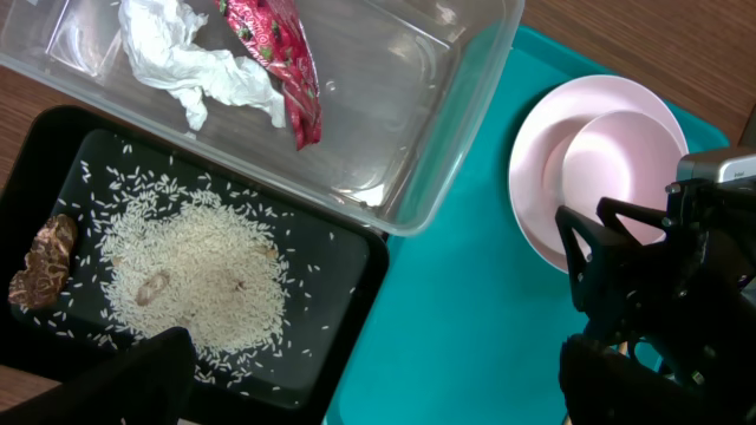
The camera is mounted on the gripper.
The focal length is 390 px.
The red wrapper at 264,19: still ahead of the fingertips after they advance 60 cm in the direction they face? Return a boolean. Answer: false
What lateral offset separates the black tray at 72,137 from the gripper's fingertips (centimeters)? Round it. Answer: left: 24
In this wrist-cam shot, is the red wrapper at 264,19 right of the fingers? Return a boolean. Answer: false
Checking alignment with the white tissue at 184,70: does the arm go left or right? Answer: left
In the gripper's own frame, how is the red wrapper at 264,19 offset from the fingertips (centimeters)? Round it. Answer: left: 9, up: 8, forward: 24
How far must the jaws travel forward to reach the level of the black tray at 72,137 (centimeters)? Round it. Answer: 22
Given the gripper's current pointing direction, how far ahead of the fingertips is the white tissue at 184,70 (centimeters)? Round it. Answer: 22
